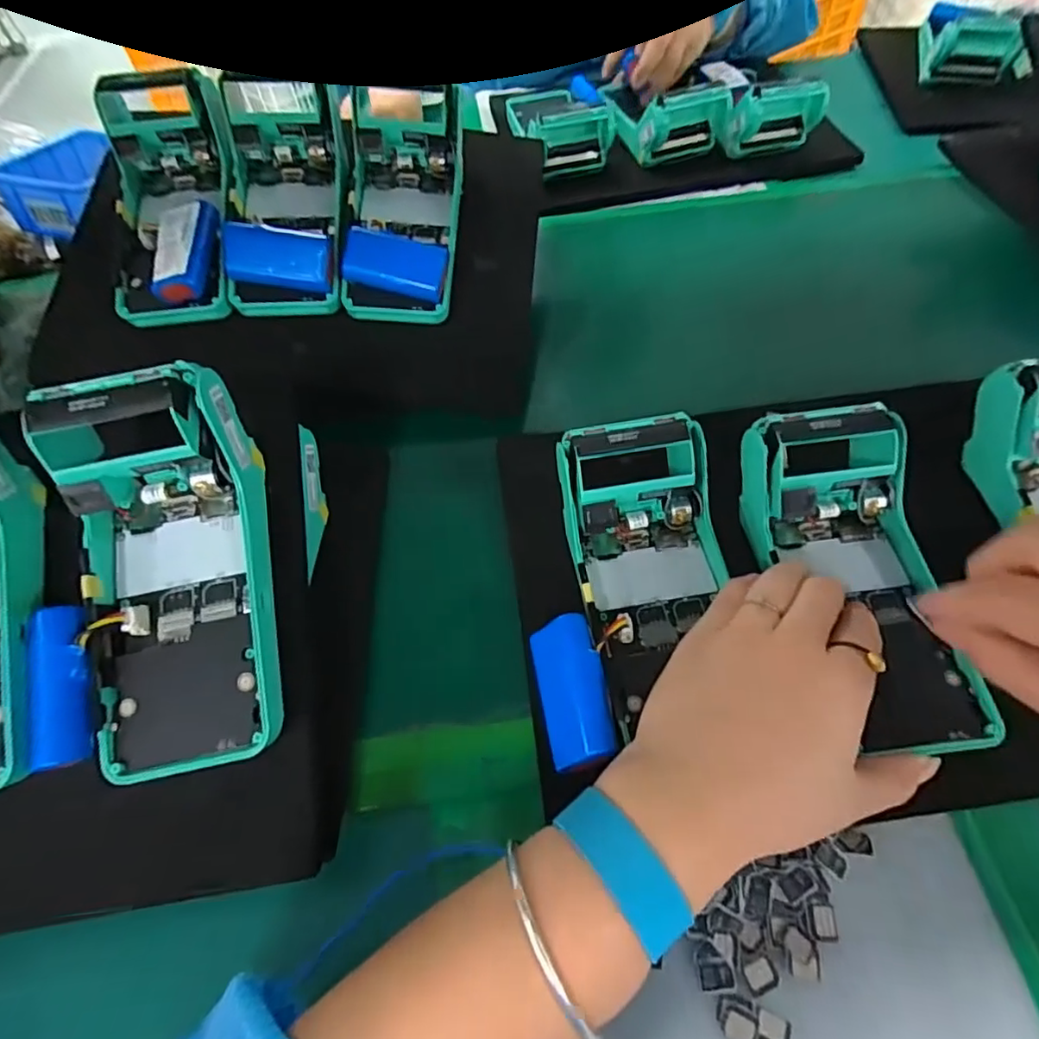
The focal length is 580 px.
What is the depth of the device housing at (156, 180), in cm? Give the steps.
Edges: (154, 71), (178, 325)
True size ≈ 17.7 cm
Apparent size = sqrt((178 - 154)^2 + (325 - 71)^2) = 255 px
Distance from the camera = focal length * true size / apparent size = 580 * 17.7 / 255 = 40.3 cm
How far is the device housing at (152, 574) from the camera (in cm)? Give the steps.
Edges: (126, 371), (215, 765)
True size ≈ 18.4 cm
Apparent size = sqrt((215 - 126)^2 + (765 - 371)^2) = 404 px
Distance from the camera = focal length * true size / apparent size = 580 * 18.4 / 404 = 26.4 cm
